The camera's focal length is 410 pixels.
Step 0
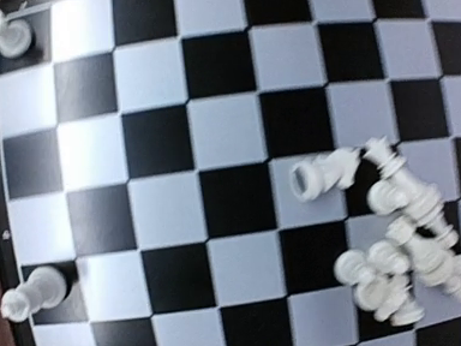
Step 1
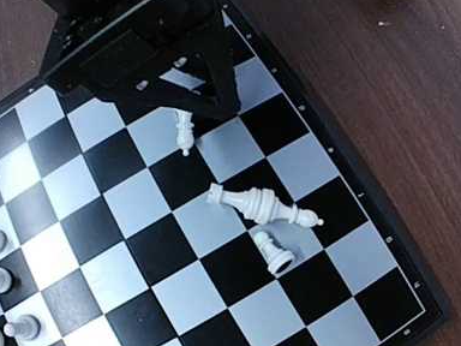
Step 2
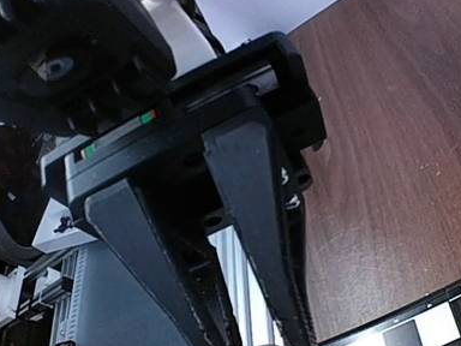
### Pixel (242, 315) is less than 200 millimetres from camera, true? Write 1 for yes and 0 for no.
0

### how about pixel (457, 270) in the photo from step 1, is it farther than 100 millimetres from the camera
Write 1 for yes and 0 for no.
1

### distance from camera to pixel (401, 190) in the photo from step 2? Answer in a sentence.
The distance between the lens and pixel (401, 190) in the photo from step 2 is 385 millimetres.

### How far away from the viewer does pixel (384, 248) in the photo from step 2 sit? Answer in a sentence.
Measured from the camera, pixel (384, 248) in the photo from step 2 is 367 millimetres away.

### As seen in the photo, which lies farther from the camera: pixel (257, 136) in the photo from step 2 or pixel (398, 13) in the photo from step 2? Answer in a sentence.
Comparing pixel (398, 13) in the photo from step 2 and pixel (257, 136) in the photo from step 2, the more distant object is pixel (398, 13) in the photo from step 2.

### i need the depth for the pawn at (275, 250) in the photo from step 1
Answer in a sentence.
The depth of the pawn at (275, 250) in the photo from step 1 is 215 millimetres.

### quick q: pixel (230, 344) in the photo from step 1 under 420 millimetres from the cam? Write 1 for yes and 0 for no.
1

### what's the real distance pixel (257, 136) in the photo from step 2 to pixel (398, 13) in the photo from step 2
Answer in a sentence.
distance from pixel (257, 136) in the photo from step 2 to pixel (398, 13) in the photo from step 2 is roughly 511 millimetres

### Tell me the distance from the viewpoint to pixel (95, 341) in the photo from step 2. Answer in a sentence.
The camera sees pixel (95, 341) in the photo from step 2 at a depth of 627 millimetres.

